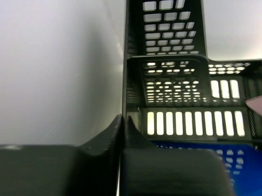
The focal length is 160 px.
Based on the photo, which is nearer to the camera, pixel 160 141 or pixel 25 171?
pixel 25 171

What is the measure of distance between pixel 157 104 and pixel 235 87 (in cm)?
19.2

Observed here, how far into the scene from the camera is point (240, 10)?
248 millimetres

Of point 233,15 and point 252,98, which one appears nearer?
point 233,15

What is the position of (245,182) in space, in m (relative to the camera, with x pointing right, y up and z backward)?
(0.216, -0.157, -0.299)

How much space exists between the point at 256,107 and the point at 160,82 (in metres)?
0.23

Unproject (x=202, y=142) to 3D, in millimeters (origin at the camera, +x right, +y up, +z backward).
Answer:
(158, -96, -350)

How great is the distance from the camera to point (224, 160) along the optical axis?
0.32 meters

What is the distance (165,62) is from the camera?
0.606 ft

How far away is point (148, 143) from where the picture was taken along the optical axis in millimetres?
85

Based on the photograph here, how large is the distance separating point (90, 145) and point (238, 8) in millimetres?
300

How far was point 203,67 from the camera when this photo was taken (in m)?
0.19

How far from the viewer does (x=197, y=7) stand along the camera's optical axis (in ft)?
0.65

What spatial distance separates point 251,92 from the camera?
0.36 m

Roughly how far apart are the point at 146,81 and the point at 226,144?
0.787ft

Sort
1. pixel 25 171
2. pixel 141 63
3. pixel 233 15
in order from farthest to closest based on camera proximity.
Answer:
pixel 233 15
pixel 141 63
pixel 25 171

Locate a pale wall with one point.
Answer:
[61,61]

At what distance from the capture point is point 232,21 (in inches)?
10.75
